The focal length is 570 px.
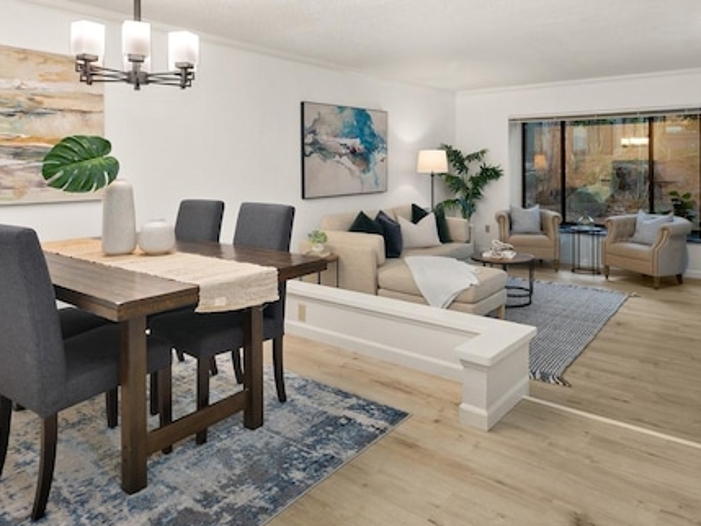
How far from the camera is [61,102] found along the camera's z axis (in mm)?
3725

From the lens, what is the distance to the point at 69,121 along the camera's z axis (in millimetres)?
3770

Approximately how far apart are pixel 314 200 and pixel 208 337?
348 centimetres

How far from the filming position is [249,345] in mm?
2558

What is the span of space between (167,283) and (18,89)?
222 cm

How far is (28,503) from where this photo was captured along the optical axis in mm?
2047

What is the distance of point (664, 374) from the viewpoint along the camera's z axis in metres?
3.58

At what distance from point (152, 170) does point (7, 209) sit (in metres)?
1.04

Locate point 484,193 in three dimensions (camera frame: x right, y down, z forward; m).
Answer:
(1.86, -0.96, 7.87)

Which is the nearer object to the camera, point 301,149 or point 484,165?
point 301,149

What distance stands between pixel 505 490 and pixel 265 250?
1.66 meters

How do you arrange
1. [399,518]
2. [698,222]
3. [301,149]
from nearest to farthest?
1. [399,518]
2. [301,149]
3. [698,222]

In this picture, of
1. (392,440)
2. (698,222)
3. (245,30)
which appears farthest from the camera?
(698,222)

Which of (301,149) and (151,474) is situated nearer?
(151,474)

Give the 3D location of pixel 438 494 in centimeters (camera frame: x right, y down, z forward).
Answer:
(33, 85, 208)

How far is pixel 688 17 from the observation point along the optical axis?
4133mm

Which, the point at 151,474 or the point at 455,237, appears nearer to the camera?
the point at 151,474

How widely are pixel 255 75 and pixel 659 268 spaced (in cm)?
452

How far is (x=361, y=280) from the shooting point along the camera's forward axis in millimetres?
4794

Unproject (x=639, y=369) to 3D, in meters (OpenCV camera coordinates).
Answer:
(1.89, 0.70, 3.67)

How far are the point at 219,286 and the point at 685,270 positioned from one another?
6148 mm

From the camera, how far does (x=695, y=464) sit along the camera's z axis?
2.27 metres

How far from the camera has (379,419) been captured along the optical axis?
8.88 feet
